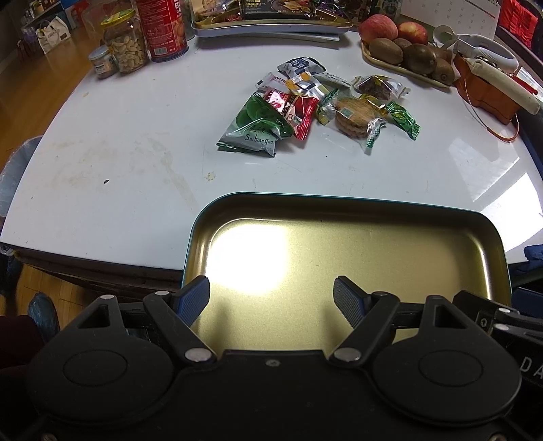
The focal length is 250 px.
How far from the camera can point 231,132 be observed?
25.6cm

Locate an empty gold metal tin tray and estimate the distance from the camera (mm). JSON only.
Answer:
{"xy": [339, 210], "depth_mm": 221}

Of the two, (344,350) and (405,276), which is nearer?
(344,350)

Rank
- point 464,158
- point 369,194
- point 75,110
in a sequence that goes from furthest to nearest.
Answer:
1. point 75,110
2. point 464,158
3. point 369,194

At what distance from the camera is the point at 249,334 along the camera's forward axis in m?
0.19

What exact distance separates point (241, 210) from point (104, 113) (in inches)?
11.88

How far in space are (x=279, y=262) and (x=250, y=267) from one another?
0.96 inches

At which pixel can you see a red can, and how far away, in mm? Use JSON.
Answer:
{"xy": [164, 29], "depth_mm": 306}

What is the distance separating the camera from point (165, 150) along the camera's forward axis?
0.27 metres

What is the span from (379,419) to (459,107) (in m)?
0.51

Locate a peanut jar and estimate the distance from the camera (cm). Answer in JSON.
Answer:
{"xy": [125, 44], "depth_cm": 29.9}

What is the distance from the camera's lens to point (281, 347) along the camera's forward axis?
184 millimetres

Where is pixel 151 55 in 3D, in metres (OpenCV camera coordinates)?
(-0.230, -0.309, 0.357)

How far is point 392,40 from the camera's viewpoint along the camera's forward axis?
354mm

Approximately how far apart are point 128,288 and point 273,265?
0.16 m

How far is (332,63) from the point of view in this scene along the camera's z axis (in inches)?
14.21

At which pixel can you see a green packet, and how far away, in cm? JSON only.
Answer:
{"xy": [255, 127], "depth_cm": 24.7}

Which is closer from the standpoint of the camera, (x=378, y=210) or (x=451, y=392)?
(x=451, y=392)

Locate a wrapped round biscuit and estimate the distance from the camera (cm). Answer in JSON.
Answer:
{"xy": [355, 115], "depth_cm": 26.9}

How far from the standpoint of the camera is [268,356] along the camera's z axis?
0.06 m

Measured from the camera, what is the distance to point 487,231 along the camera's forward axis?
202mm

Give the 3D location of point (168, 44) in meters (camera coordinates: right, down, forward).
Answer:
(-0.187, -0.311, 0.338)

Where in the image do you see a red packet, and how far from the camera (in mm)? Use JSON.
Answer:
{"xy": [295, 110], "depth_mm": 263}
